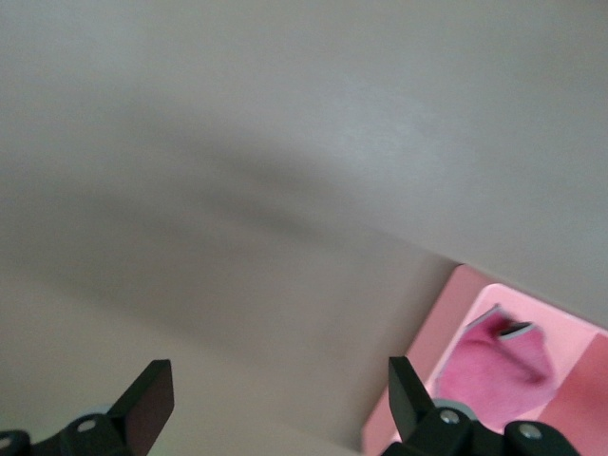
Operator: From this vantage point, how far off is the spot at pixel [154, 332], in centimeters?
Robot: 53 centimeters
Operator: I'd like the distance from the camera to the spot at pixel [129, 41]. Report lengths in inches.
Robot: 18 inches
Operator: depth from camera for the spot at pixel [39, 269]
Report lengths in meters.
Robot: 0.52 meters
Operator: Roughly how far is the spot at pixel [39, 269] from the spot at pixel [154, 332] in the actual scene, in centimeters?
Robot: 18 centimeters
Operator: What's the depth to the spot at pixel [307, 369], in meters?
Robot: 0.54 meters
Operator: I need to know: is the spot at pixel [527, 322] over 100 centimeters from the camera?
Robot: no
